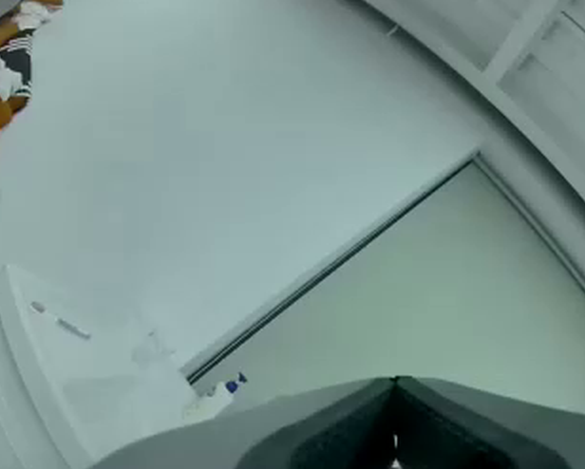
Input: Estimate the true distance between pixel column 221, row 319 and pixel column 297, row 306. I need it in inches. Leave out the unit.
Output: 11.6
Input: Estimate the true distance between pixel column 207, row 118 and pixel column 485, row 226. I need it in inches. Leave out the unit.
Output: 53.2
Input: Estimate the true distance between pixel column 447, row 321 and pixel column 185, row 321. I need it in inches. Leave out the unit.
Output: 37.3
